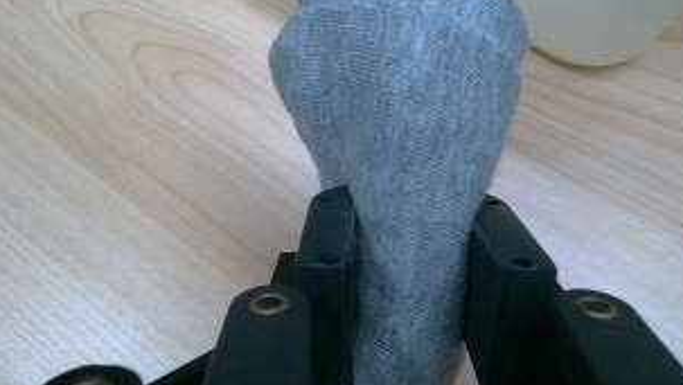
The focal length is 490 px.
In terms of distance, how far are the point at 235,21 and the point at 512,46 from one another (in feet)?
0.447

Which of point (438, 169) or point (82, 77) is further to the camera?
point (82, 77)

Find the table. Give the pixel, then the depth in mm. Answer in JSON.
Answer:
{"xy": [57, 167], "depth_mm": 172}

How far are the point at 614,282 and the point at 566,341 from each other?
0.097m

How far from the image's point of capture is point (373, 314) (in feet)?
0.282

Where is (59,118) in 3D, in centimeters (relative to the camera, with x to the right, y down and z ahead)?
(-10.0, -2.6, 18.0)

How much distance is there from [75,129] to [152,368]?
0.297 ft

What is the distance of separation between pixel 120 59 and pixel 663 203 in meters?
0.198

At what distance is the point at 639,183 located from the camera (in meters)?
0.156

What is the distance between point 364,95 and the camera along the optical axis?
3.38 inches

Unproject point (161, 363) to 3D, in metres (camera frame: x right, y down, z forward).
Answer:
(-0.052, 0.050, 0.142)

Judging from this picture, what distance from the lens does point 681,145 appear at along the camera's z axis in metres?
0.161

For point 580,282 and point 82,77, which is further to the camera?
point 82,77

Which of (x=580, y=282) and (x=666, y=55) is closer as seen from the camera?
(x=580, y=282)

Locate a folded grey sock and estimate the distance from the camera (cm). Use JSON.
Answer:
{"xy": [400, 167], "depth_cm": 8.4}

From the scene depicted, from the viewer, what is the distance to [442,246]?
0.279 feet

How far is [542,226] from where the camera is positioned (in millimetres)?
152

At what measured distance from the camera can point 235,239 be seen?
0.157 meters

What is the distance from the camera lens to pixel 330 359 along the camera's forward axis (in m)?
0.076
